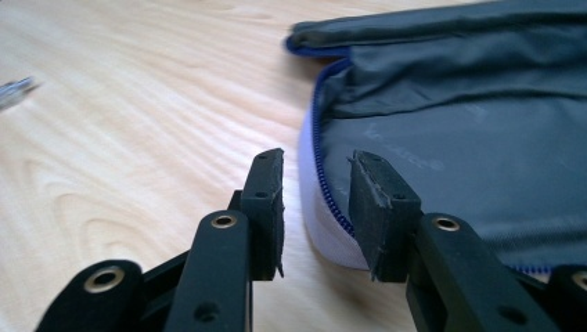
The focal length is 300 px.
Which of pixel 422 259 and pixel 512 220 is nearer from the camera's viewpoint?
pixel 422 259

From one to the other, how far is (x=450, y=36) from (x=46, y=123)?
11.07 inches

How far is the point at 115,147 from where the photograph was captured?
0.629 feet

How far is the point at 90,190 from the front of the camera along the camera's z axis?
171 mm

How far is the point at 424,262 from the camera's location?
67 mm

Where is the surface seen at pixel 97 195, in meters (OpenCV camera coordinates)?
(-0.110, 0.017, 0.169)

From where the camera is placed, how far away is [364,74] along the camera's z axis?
0.18 metres

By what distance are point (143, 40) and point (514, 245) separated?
0.31m

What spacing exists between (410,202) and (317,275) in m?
0.07

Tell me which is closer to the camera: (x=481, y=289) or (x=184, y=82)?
(x=481, y=289)

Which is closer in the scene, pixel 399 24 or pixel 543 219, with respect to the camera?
pixel 543 219

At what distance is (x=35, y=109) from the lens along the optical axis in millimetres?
223

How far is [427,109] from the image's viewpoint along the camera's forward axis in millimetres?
187

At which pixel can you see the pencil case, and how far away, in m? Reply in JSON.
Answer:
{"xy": [471, 104], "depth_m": 0.187}

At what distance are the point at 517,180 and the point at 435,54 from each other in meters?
0.09

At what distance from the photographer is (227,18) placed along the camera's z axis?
0.953 feet

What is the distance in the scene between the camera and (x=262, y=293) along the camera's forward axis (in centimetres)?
12.9

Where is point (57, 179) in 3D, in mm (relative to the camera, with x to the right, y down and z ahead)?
(-141, 8, 179)
